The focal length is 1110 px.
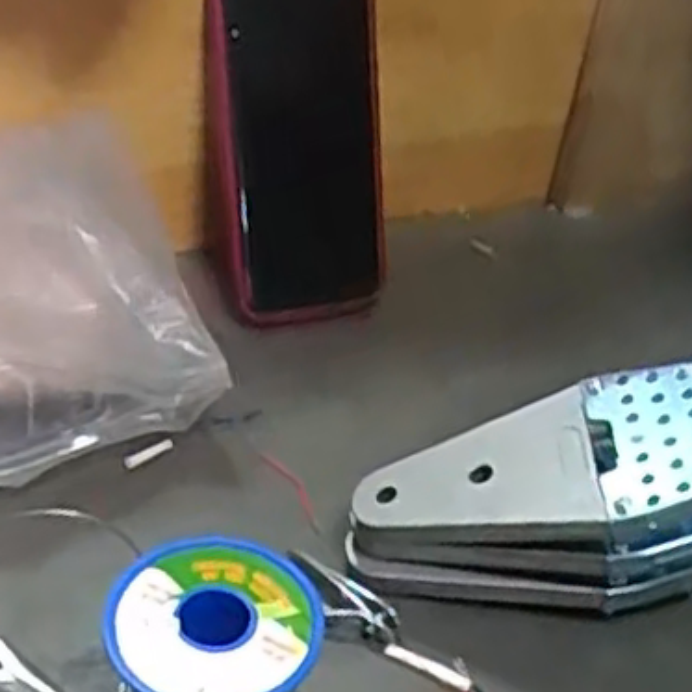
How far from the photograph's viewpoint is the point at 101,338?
17.77 inches

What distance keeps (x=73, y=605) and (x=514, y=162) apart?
0.395m

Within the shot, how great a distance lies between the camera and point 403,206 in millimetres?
656

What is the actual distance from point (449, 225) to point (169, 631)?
1.257 feet

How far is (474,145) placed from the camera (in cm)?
66.6

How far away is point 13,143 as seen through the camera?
50.9 cm

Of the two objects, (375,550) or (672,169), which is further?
(672,169)

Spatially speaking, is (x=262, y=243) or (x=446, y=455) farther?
(x=262, y=243)

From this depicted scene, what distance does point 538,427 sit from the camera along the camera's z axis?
420 mm

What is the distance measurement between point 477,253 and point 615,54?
14.1cm

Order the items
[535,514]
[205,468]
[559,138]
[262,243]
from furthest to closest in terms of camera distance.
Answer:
[262,243] > [559,138] > [205,468] > [535,514]

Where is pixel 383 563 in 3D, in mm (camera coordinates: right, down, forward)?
(14, 84, 428)

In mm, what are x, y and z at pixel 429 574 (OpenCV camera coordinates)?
(32, 88, 425)

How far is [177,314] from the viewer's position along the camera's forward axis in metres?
0.483

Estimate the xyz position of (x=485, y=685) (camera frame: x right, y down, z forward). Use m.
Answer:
(0.051, 0.125, 0.404)

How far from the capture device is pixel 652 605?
1.427 feet

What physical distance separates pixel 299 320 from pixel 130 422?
0.429ft

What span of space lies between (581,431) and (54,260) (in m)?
0.228

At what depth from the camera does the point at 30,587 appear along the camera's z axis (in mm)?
414

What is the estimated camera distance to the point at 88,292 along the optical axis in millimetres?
468

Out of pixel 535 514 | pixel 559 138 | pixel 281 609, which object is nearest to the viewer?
pixel 281 609

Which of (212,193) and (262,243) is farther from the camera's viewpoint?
(262,243)

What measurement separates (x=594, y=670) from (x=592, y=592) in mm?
29
